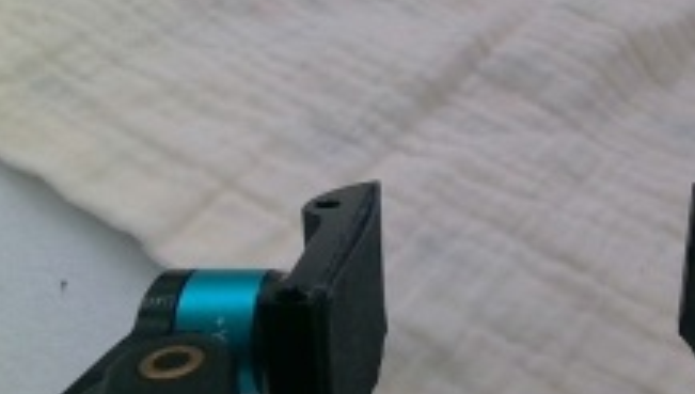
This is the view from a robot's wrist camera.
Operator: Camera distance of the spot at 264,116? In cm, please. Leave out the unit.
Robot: 19.7
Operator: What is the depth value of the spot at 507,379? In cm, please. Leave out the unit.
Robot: 14.7
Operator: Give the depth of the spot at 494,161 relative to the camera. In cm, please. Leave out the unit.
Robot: 18.4
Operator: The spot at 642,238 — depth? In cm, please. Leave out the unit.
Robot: 16.8
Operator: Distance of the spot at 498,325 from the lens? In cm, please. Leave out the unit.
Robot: 15.5
